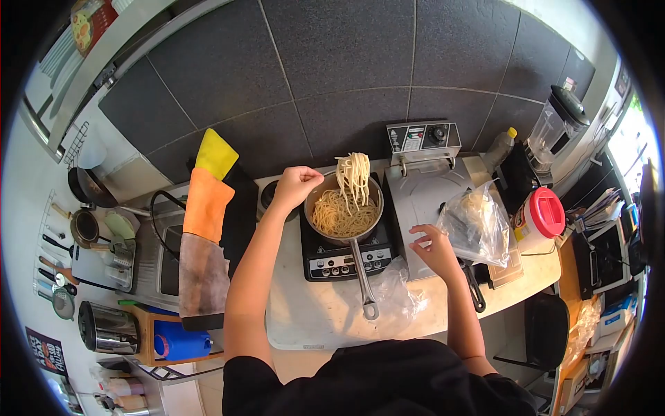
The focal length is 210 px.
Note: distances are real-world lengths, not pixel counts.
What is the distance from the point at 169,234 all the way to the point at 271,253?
0.762 metres

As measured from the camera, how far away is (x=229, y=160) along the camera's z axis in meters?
0.509

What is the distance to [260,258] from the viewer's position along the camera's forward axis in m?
0.334

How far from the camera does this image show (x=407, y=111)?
0.525 m

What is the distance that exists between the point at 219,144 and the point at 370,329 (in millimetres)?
667

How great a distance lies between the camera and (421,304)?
510 millimetres

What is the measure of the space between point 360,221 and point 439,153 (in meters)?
0.309

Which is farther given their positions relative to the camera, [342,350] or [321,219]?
[321,219]

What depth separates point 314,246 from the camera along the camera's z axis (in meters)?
0.633

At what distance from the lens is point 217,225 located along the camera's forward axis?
475 millimetres

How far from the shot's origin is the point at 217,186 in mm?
466

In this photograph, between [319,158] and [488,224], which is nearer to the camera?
[488,224]

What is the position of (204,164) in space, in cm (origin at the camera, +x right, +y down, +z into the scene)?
(-30.9, -11.8, 44.9)

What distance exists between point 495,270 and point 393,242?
13.50 inches

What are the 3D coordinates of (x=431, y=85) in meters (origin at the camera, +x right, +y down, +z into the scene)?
(0.264, -0.331, 0.441)

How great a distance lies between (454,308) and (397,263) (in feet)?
0.727

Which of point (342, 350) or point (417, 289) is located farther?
point (417, 289)

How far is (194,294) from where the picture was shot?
349 mm

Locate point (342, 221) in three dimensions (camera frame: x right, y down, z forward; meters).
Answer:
(0.036, 0.027, 0.634)

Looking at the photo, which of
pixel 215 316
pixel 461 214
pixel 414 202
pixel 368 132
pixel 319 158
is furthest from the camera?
pixel 319 158

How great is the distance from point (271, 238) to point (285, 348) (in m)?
0.425

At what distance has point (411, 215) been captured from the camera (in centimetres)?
53.4

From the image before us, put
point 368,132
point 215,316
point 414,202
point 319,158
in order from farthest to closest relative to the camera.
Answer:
point 319,158, point 368,132, point 414,202, point 215,316
